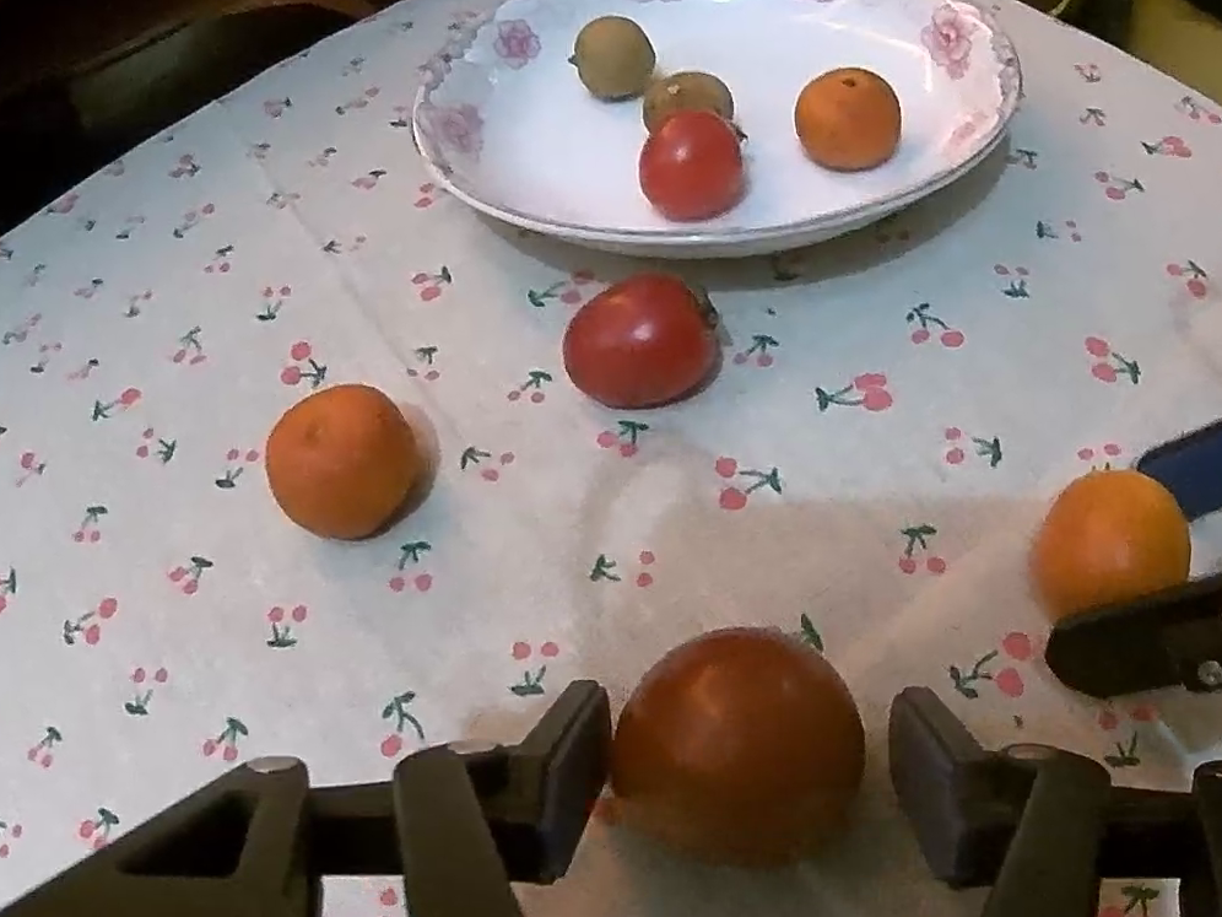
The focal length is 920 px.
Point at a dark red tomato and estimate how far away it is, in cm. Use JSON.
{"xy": [740, 746], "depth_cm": 13.0}
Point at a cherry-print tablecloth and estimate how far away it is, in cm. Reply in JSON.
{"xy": [130, 624], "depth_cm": 18.6}
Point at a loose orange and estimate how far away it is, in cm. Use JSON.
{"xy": [341, 460], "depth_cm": 18.4}
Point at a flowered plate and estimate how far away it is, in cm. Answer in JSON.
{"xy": [940, 10], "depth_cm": 27.3}
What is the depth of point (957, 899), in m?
0.151
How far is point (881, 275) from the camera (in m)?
0.240
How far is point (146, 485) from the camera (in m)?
0.210
